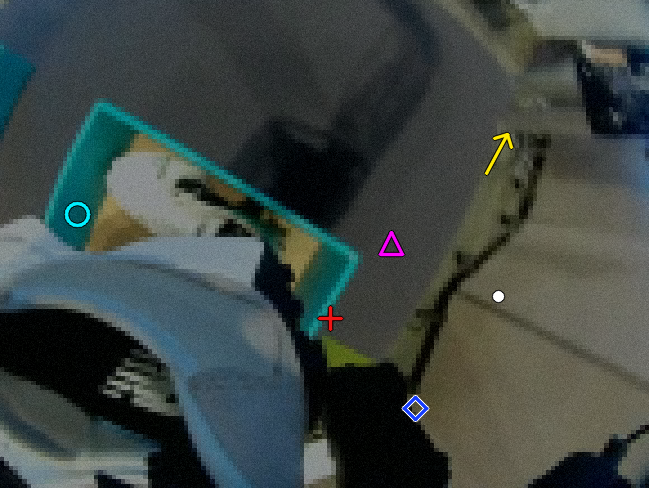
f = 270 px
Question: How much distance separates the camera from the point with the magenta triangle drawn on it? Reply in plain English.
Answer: I'd estimate 47.1 cm.

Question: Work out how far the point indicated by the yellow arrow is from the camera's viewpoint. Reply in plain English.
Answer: 145.7 cm or so.

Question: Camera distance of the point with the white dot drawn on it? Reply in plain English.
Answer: Maybe 110.9 cm.

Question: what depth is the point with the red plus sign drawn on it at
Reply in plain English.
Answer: Close to 46.3 cm.

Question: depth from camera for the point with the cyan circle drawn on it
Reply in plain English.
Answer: Its depth is about 26.9 cm.

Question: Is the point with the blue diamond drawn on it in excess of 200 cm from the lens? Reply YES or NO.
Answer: NO

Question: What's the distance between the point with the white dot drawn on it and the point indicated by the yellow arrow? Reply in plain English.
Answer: Roughly 113.8 cm.

